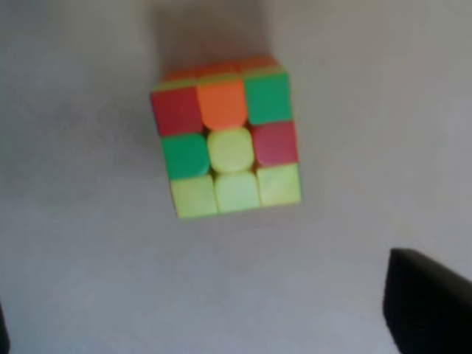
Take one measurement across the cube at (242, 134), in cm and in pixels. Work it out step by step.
Real size ≈ 5.4 cm
Edge pixels: (162, 146), (293, 127)
Size in the image = √((293 − 162)² + (146 − 127)²) = 132 px
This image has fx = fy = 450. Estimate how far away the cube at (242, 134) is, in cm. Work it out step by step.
Depth = focal length × real size ÷ size in the image = 450 × 5.4 ÷ 132 = 18.4 cm
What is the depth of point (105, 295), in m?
0.274
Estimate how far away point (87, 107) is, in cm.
23.4
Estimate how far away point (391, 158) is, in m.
0.255
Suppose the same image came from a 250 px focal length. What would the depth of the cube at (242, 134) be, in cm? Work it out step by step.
Depth = focal length × real size ÷ size in the image = 250 × 5.4 ÷ 132 = 10.2 cm
